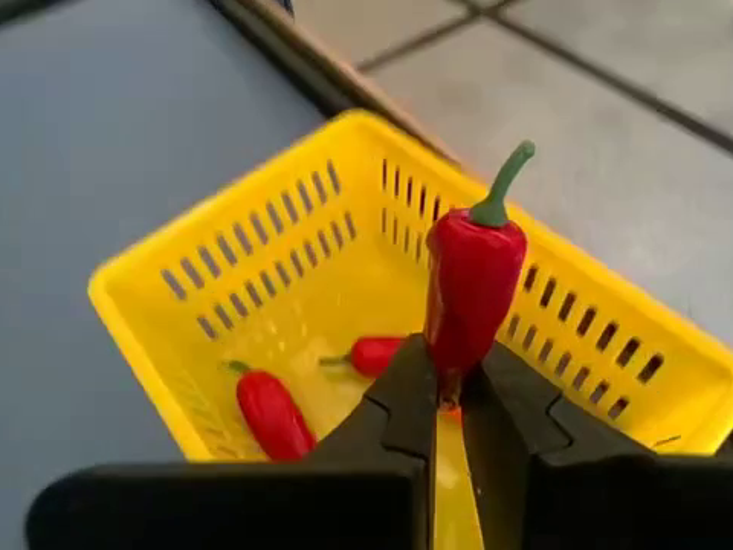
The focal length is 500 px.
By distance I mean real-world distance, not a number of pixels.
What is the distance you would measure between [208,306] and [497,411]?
137 millimetres

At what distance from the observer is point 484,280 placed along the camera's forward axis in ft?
0.250

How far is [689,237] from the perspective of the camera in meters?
0.917

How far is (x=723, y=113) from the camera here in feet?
3.677

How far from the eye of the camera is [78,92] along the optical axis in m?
0.328

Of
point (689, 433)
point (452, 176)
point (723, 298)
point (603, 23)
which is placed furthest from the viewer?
point (603, 23)

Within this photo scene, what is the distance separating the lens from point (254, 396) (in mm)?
175

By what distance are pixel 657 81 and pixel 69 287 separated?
140.0cm

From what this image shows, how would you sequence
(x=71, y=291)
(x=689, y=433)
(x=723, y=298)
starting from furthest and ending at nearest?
(x=723, y=298)
(x=71, y=291)
(x=689, y=433)

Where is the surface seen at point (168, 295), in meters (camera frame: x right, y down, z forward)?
(-0.067, 0.007, 0.171)

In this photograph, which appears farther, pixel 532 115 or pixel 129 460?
pixel 532 115

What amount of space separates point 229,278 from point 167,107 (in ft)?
0.575

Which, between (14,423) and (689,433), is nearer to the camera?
(689,433)

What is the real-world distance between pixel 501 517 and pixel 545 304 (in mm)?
101

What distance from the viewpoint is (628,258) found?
0.900 m

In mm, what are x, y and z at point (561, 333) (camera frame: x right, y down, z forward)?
(64, 19, 158)

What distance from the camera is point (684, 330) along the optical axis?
0.123 metres

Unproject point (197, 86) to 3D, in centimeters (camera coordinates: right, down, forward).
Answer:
(-10.7, -11.9, 31.6)

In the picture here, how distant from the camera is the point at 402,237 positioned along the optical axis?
8.06 inches

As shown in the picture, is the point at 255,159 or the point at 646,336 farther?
the point at 255,159

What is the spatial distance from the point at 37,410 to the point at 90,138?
0.171 metres

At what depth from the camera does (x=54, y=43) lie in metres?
0.370

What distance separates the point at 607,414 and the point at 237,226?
14.4cm
